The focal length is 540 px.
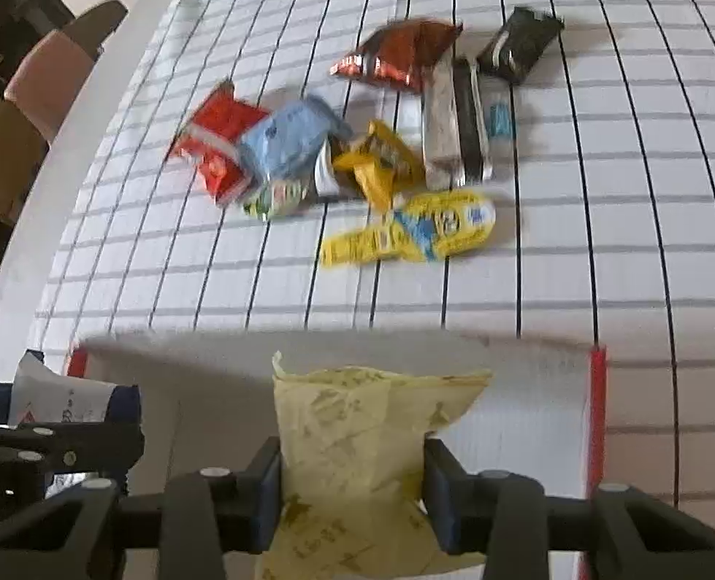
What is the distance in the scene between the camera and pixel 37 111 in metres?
0.749

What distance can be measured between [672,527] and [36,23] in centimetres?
362.9

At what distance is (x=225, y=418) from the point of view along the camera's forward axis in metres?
0.349

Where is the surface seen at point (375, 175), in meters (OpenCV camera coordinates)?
(0.012, -0.078, 0.362)

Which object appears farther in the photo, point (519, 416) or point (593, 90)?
point (593, 90)

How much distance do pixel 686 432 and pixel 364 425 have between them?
0.226 m

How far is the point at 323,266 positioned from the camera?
1.259 feet

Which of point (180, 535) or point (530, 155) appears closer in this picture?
point (180, 535)

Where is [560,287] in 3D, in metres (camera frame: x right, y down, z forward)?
(0.125, -0.003, 0.318)

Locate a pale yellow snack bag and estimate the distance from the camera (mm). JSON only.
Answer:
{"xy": [353, 448], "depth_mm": 124}

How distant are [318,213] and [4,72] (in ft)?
11.497

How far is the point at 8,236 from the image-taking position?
1801mm

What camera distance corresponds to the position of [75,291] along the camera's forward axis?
472mm

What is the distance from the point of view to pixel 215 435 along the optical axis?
347mm

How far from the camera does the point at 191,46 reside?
1.966 ft

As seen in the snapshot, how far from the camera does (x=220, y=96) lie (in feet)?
1.517

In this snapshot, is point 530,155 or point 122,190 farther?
point 122,190

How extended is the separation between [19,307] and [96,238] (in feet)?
0.400
